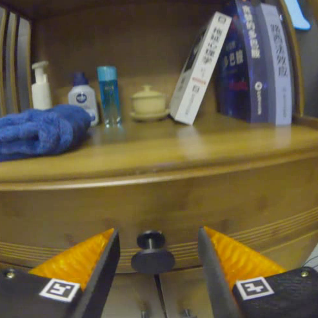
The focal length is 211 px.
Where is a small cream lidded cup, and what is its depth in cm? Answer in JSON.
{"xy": [150, 103], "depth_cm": 40.7}
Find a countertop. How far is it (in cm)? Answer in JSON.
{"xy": [157, 154], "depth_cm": 20.7}
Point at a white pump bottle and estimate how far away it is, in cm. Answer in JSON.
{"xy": [41, 86], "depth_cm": 39.3}
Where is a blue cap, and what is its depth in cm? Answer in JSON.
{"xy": [79, 79], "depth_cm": 41.6}
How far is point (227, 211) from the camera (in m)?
0.196
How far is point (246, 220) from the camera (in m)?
0.204
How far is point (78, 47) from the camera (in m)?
0.447
